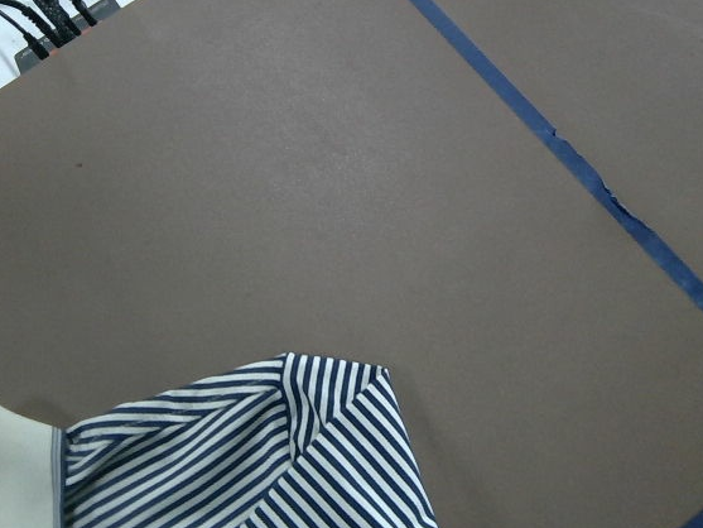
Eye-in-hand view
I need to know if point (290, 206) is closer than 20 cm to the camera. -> no
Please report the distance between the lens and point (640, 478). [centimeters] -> 26.0 cm
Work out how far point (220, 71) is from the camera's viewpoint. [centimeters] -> 33.9 cm
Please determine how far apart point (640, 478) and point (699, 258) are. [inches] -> 4.3 in
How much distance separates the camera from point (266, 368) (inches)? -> 11.0 in
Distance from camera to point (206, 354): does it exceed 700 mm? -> no
